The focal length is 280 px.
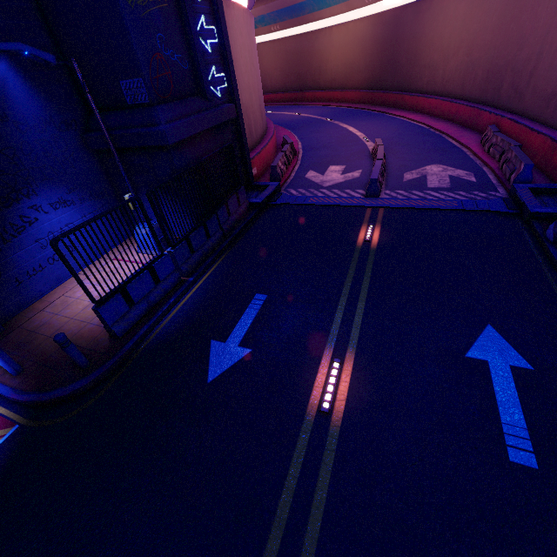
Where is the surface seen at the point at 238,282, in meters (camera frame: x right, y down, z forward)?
(-1.24, 0.12, 8.73)

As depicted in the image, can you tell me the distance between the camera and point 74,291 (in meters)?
9.11

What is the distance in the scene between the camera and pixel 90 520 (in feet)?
14.3

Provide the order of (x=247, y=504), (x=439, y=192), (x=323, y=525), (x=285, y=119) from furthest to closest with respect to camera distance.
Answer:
(x=285, y=119) → (x=439, y=192) → (x=247, y=504) → (x=323, y=525)

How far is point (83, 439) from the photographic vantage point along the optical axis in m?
5.41

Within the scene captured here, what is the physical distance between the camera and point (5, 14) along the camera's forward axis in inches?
293

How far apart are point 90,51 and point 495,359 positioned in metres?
13.4

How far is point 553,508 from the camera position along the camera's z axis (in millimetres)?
3820

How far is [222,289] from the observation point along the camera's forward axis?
337 inches

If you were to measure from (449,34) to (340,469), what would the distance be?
28.9m

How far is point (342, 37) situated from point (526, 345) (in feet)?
130

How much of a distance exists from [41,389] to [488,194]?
15.8 metres

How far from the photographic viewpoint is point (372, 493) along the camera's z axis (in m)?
4.19

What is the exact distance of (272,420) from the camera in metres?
5.23

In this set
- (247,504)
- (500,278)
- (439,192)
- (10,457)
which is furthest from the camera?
(439,192)

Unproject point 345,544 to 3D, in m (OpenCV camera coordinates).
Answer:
(0.92, 3.63, 3.80)

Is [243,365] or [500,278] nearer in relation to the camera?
[243,365]

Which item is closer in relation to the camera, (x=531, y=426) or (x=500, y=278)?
(x=531, y=426)

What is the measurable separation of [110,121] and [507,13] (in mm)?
21530

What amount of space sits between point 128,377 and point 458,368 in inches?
281

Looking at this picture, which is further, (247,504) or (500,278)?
(500,278)

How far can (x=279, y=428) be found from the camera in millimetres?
5105

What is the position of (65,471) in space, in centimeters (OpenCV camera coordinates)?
(-381, 345, 499)
